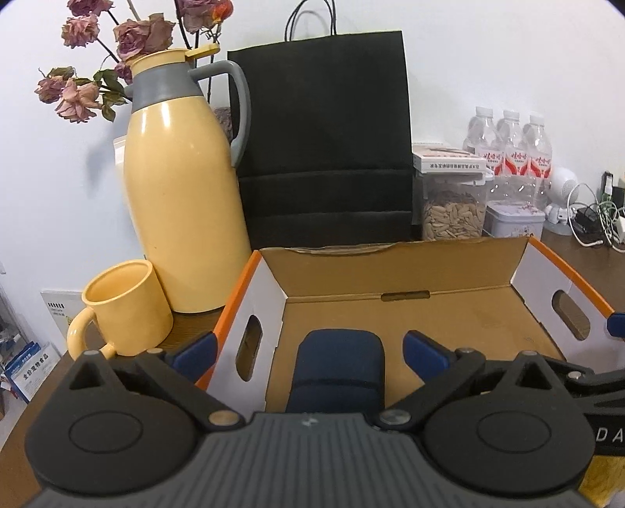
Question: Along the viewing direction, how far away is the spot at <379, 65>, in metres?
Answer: That's 0.317 metres.

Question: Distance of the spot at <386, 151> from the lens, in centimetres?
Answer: 37.2 centimetres from the camera.

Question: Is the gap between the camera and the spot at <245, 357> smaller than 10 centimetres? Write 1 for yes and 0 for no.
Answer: 0

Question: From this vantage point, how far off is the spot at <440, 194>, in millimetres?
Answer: The depth is 382 millimetres.

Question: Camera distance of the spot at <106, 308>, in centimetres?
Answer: 24.0 centimetres from the camera.

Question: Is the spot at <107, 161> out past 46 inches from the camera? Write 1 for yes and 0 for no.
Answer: 0

